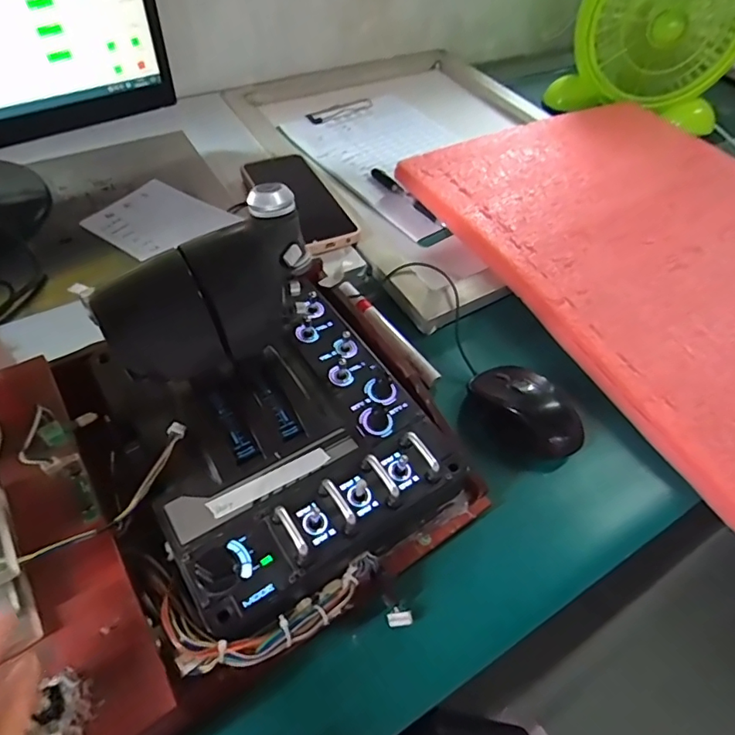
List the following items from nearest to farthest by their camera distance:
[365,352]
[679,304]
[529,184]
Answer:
1. [365,352]
2. [679,304]
3. [529,184]

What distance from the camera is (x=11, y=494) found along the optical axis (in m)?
0.293

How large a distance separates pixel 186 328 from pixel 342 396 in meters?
0.115

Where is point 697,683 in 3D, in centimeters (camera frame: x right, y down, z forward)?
(88.0, 84.3, 135.8)

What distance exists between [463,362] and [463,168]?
26.7cm

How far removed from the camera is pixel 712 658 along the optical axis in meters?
1.319

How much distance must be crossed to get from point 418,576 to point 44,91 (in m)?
0.565

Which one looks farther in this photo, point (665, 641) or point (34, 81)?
point (665, 641)

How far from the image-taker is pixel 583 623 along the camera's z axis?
1.461 metres

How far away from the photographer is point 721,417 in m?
0.427

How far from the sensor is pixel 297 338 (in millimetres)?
390

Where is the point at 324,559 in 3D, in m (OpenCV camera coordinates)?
(-0.025, 0.110, 0.288)

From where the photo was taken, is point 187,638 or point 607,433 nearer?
point 187,638

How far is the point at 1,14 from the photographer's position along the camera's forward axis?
1.423ft

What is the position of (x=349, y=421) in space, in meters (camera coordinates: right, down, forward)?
(-0.012, 0.037, 0.347)

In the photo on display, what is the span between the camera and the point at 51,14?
1.478 feet

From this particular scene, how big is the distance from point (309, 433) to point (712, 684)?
158.8 cm

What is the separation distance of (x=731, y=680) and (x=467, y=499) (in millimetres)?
1457

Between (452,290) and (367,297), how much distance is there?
87mm

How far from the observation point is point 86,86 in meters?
0.505

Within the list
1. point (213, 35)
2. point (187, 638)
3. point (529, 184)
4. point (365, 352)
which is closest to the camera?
point (187, 638)

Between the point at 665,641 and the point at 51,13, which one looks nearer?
the point at 51,13

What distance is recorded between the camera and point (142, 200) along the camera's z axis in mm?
557
